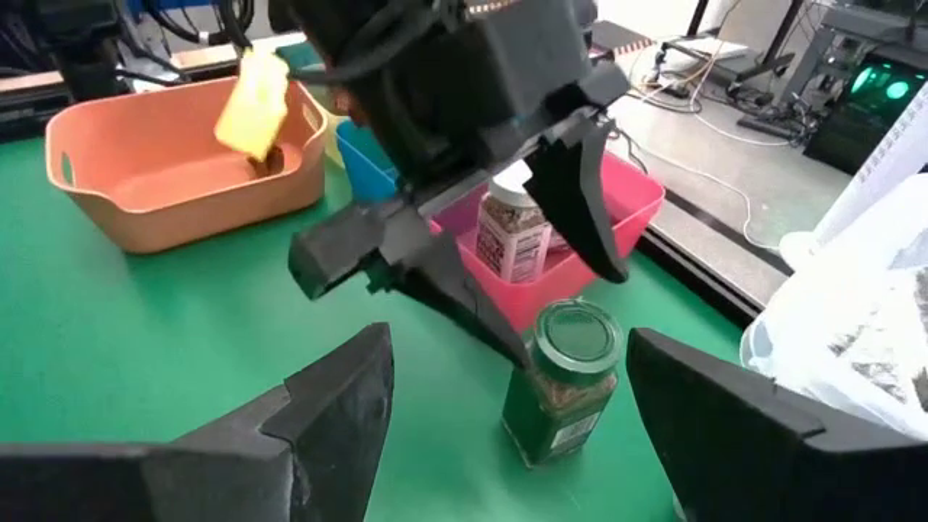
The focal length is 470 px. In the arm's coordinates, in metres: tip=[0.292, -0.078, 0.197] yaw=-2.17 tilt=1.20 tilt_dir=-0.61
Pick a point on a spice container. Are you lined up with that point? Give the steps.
Spice container: pixel (561, 390)
Going straight down, the gripper lands: below the picture
Offset right in the picture ≈ 0.039 m
Offset up in the picture ≈ 0.062 m
Picture right, in the arm's axes = (cos(yaw), sin(yaw)) = (cos(-2.17), sin(-2.17)) = (-0.564, -0.826)
Picture up, in the arm's axes = (-sin(yaw), cos(yaw)) = (0.826, -0.564)
Move = offset right × picture right + offset up × picture up = 0.039 × (-0.564, -0.826) + 0.062 × (0.826, -0.564) = (0.029, -0.067) m
Target = tip + move = (0.292, -0.078) + (0.029, -0.067) = (0.321, -0.145) m
Distance to move = √(0.029² + (-0.067)²) = 0.073 m
Lined up (within 0.02 m)? 0.073 ≥ 0.02, so no
